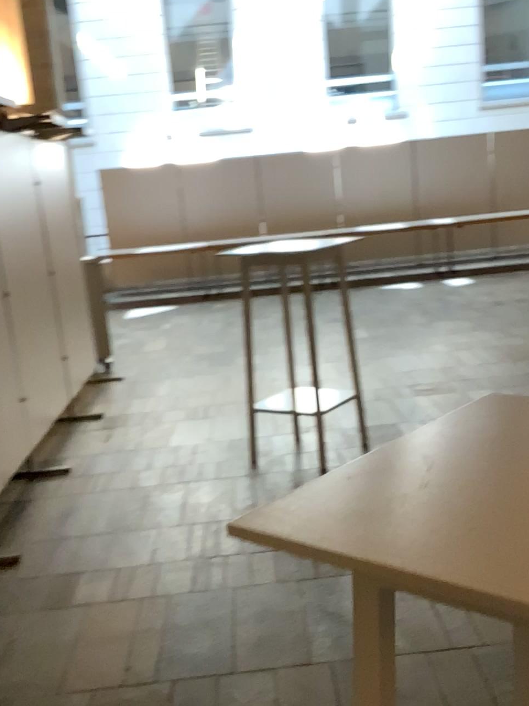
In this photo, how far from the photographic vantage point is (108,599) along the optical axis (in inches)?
134

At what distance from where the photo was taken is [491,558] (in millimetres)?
800

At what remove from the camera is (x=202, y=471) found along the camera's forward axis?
4.74 meters

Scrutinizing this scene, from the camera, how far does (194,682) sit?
2.77 meters

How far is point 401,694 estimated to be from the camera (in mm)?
2566

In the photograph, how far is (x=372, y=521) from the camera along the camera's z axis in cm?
92

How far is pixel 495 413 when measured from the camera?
49.2 inches

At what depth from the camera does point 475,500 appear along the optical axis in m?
0.94

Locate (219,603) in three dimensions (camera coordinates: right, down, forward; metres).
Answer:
(-0.17, 0.93, 3.27)

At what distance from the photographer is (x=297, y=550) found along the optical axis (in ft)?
3.00
